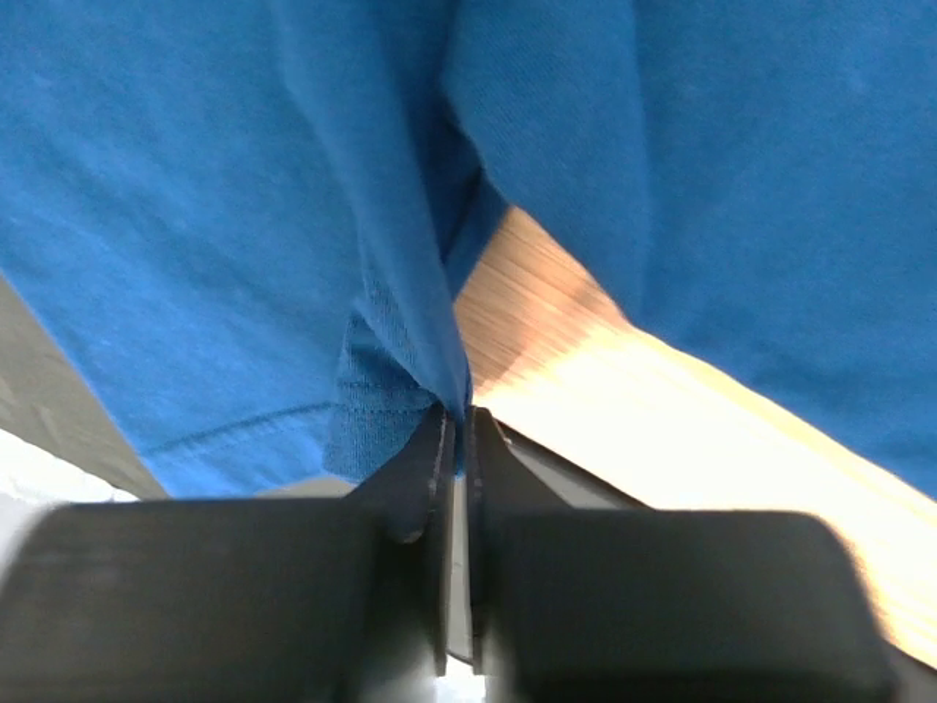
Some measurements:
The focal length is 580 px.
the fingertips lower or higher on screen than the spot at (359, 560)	higher
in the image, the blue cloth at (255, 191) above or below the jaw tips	above
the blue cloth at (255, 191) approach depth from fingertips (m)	0.04
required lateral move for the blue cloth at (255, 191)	left
